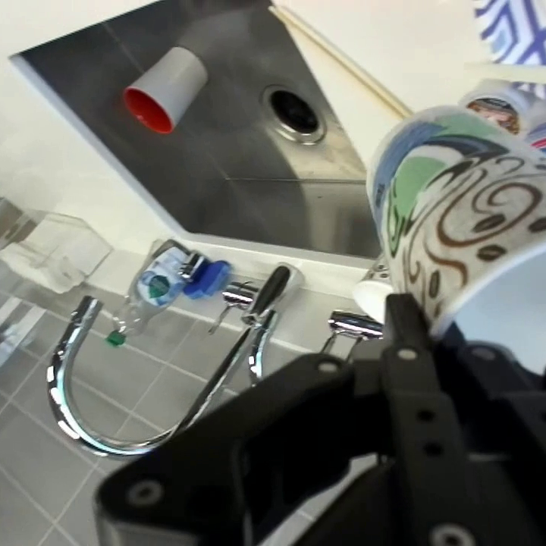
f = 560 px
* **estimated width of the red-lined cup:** 8 cm
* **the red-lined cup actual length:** 14 cm
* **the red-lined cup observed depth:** 86 cm
